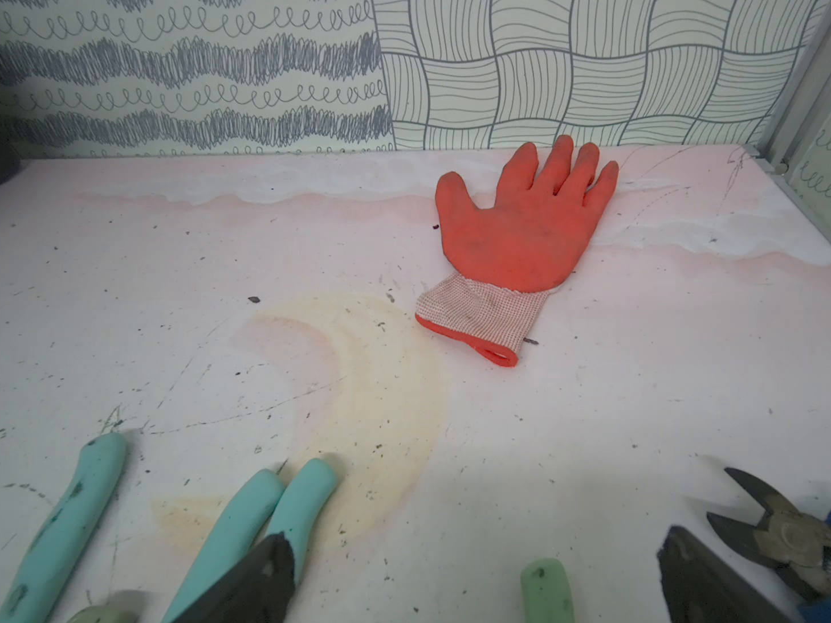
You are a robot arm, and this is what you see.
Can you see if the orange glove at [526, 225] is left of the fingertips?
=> Nope.
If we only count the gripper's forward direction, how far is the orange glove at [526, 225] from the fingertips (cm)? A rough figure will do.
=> About 21 centimeters.
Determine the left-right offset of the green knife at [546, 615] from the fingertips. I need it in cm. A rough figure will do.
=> Right 3 centimeters.
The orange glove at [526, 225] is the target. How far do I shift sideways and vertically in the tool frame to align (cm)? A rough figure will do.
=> Right 4 centimeters, up 3 centimeters.
